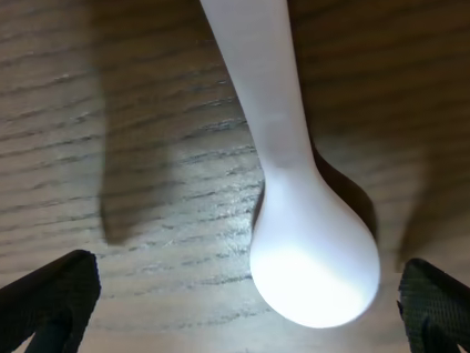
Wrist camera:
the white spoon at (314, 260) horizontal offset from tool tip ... Right by 0.7 in
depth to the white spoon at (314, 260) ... 3.6 in
